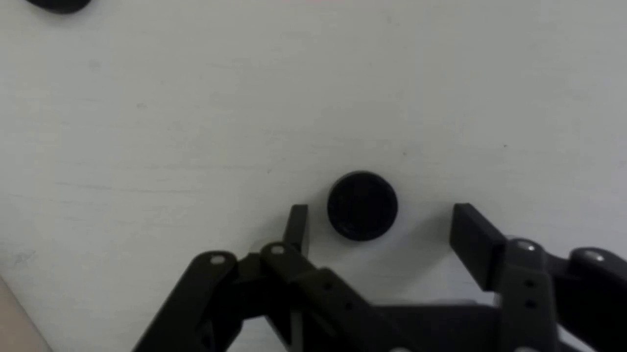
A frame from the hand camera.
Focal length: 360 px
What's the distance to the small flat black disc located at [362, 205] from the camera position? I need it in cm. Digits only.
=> 16.2
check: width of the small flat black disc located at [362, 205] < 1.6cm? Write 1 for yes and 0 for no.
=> 0
